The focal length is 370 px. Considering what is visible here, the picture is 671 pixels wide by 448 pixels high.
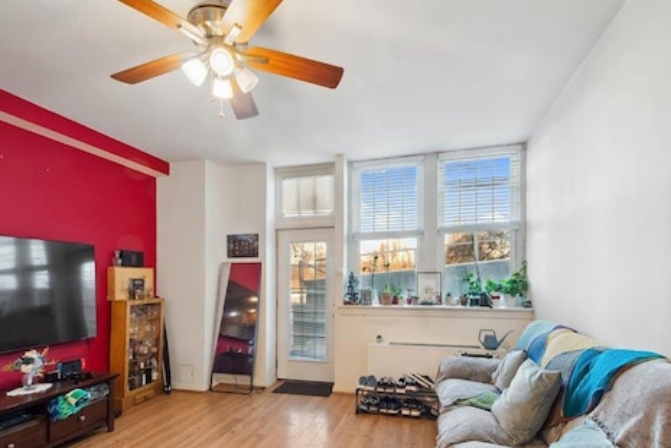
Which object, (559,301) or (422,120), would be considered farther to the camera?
(422,120)

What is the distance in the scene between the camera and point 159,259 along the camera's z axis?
4.42 m

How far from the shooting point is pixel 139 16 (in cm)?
201

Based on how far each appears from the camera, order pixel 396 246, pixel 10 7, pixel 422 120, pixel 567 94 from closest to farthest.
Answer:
pixel 10 7, pixel 567 94, pixel 422 120, pixel 396 246

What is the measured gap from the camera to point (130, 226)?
13.4 feet

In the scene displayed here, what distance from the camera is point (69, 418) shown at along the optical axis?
2.71 m

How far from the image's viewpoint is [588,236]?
92.6 inches

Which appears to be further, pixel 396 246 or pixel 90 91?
pixel 396 246

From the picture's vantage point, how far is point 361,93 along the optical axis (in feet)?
9.43

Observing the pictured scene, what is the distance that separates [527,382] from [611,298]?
0.65 meters

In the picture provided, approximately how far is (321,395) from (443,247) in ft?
7.00

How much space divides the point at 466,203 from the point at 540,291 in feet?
4.10

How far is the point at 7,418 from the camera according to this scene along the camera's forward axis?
242 centimetres

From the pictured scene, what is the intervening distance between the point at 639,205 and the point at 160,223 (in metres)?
4.43

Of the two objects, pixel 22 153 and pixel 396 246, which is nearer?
pixel 22 153

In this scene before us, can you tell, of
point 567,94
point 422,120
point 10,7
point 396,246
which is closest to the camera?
point 10,7

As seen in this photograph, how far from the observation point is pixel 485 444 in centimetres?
184

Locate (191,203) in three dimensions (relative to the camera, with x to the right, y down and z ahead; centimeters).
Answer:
(-170, -23, 443)

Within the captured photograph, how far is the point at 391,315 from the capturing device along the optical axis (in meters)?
4.02

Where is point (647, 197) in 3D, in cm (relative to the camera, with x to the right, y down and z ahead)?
(142, -12, 172)

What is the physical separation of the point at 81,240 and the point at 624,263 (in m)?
4.14

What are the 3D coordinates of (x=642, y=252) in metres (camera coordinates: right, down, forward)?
(1.43, 0.14, 1.73)

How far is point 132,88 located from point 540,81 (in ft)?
9.63
